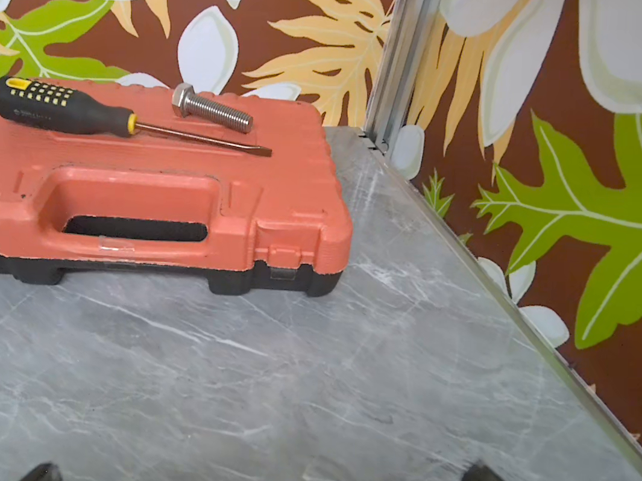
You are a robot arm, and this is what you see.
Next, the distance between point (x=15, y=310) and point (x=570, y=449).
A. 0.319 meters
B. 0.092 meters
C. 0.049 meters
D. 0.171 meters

A.

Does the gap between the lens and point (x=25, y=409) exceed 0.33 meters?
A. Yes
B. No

B.

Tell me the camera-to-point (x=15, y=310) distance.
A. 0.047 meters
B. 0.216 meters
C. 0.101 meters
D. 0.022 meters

B.

